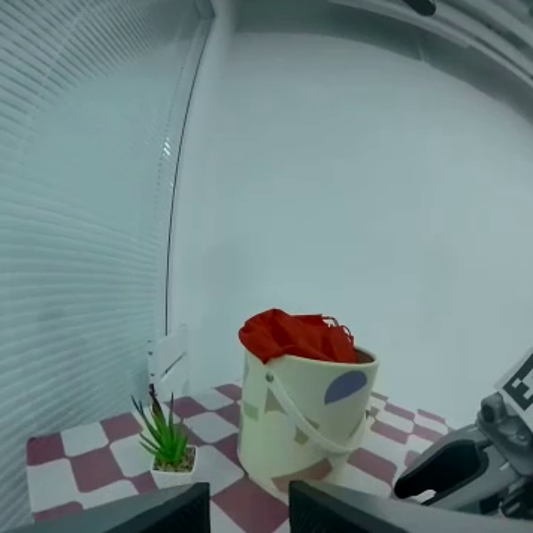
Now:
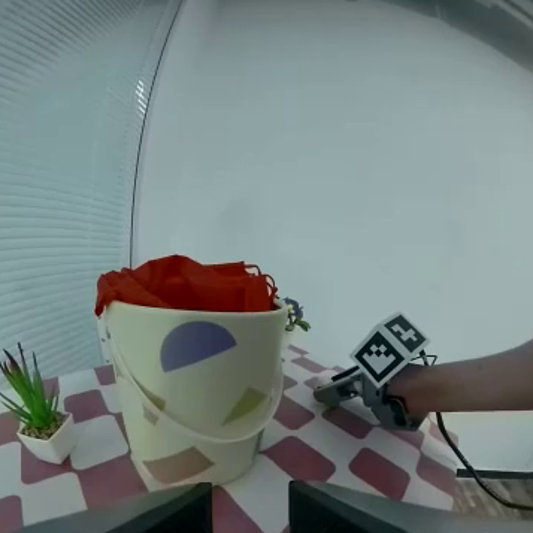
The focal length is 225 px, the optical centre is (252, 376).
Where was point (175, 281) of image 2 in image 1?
[279, 332]
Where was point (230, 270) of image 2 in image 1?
[312, 321]
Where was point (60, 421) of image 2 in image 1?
[190, 455]
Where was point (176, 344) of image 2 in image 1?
[335, 389]
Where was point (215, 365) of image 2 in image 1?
[355, 399]
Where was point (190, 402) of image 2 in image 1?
[335, 425]
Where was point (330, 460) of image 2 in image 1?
[389, 462]
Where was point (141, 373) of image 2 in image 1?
[304, 409]
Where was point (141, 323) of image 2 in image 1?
[315, 373]
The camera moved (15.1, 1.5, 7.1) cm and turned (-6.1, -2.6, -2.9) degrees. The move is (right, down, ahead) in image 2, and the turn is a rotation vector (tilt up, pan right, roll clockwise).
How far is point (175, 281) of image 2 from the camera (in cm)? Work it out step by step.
Match in image 1: (279, 332)
Lens distortion: too large to triangulate
Depth by eye ≈ 26.2 cm
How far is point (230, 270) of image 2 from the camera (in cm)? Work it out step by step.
Match in image 1: (312, 321)
Lens distortion: too large to triangulate
Depth by eye ≈ 28.1 cm
